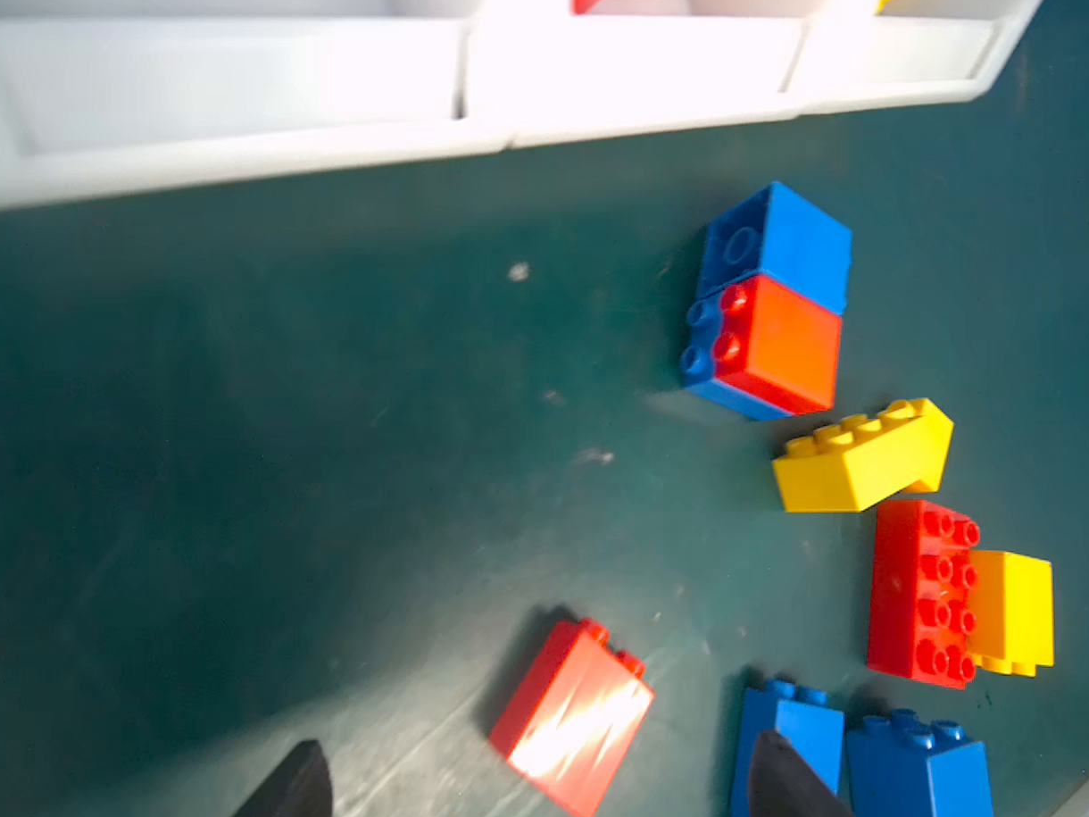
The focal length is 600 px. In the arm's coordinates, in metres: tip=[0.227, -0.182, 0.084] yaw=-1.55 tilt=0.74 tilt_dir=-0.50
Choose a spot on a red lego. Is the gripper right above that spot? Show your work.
Red lego: at (569, 724)
Where the gripper would land: (412, 636)
Offset right in the image ~ 0.042 m
Offset up in the image ~ -0.022 m
Image right, in the arm's axes = (cos(yaw), sin(yaw)) = (cos(-1.55), sin(-1.55)) = (0.021, -1.000)
Image up, in the arm's axes = (-sin(yaw), cos(yaw)) = (1.000, 0.021)
Move = offset right * image right + offset up * image up = 0.042 * (0.021, -1.000) + (-0.022) * (1.000, 0.021) = (-0.021, -0.042) m
New position = tip + move = (0.227, -0.182) + (-0.021, -0.042) = (0.206, -0.224) m
Length of the move = sqrt((-0.021)**2 + (-0.042)**2) = 0.047 m
Lined up (within 0.02 m)? 0.047 >= 0.02, so no
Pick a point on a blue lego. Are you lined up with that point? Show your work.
Blue lego: at (777, 237)
Where the gripper would land: (412, 636)
Offset right in the image ~ 0.108 m
Offset up in the image ~ 0.114 m
Image right, in the arm's axes = (cos(yaw), sin(yaw)) = (cos(-1.55), sin(-1.55)) = (0.021, -1.000)
Image up, in the arm's axes = (-sin(yaw), cos(yaw)) = (1.000, 0.021)
Move = offset right * image right + offset up * image up = 0.108 * (0.021, -1.000) + 0.114 * (1.000, 0.021) = (0.116, -0.106) m
New position = tip + move = (0.227, -0.182) + (0.116, -0.106) = (0.343, -0.288) m
Length of the move = sqrt(0.116**2 + (-0.106)**2) = 0.157 m
Lined up (within 0.02 m)? 0.157 >= 0.02, so no
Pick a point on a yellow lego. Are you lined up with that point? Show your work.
Yellow lego: at (861, 460)
Where the gripper would land: (412, 636)
Offset right in the image ~ 0.144 m
Offset up in the image ~ 0.047 m
Image right, in the arm's axes = (cos(yaw), sin(yaw)) = (cos(-1.55), sin(-1.55)) = (0.021, -1.000)
Image up, in the arm's axes = (-sin(yaw), cos(yaw)) = (1.000, 0.021)
Move = offset right * image right + offset up * image up = 0.144 * (0.021, -1.000) + 0.047 * (1.000, 0.021) = (0.050, -0.143) m
New position = tip + move = (0.227, -0.182) + (0.050, -0.143) = (0.277, -0.325) m
Length of the move = sqrt(0.050**2 + (-0.143)**2) = 0.151 m
Lined up (within 0.02 m)? 0.151 >= 0.02, so no
